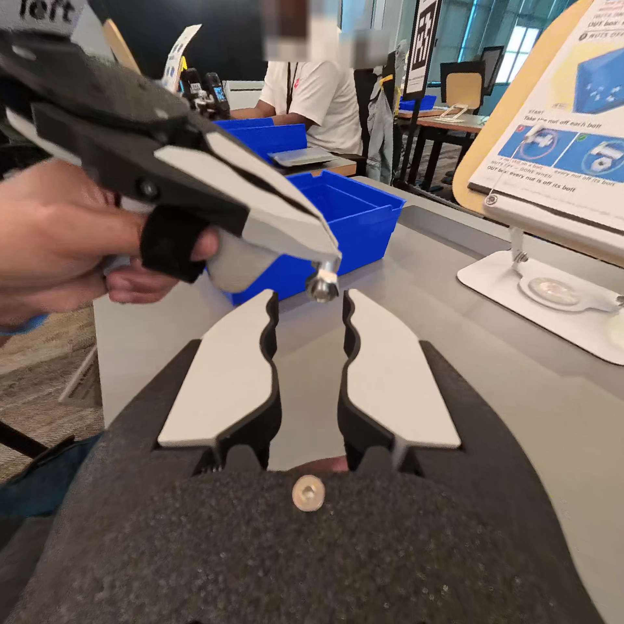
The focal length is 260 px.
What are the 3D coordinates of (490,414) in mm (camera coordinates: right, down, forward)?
(46, 27, 68)

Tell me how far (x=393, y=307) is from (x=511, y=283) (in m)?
0.20

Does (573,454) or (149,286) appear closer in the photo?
(149,286)

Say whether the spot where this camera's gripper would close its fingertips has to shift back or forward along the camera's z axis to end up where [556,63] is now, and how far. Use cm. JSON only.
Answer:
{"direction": "forward", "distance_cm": 15.1}

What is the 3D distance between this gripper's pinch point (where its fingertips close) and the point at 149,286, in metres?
0.10

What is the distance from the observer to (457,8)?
16.372ft

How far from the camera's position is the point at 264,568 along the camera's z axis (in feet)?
0.13

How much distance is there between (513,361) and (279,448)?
27.9cm

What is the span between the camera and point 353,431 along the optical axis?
7.3cm

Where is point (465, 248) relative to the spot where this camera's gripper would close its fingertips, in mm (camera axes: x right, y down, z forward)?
(294, -111, 357)

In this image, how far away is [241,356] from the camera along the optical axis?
0.09 meters

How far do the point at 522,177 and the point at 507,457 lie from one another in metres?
0.37

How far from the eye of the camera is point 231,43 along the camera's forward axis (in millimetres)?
2953

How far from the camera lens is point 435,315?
360 millimetres

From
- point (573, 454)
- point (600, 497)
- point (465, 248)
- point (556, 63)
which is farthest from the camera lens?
point (465, 248)

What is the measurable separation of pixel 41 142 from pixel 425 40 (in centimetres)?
127.4

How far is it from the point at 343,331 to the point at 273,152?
28.92 inches

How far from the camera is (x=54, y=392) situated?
1058 millimetres

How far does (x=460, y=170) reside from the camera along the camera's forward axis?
361 millimetres

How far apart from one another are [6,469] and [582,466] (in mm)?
1428

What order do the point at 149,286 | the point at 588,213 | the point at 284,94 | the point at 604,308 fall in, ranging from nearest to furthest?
the point at 149,286 → the point at 588,213 → the point at 604,308 → the point at 284,94

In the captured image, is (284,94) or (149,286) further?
(284,94)

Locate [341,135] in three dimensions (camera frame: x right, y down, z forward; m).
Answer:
(0.137, -0.821, 1.215)

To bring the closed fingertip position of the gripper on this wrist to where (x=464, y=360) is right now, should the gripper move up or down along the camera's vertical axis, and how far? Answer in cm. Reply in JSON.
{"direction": "down", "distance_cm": 6.6}

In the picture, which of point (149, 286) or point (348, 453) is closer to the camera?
point (149, 286)

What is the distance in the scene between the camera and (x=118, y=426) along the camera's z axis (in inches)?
2.54

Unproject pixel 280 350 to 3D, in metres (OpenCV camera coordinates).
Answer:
(-0.037, 0.046, 0.313)
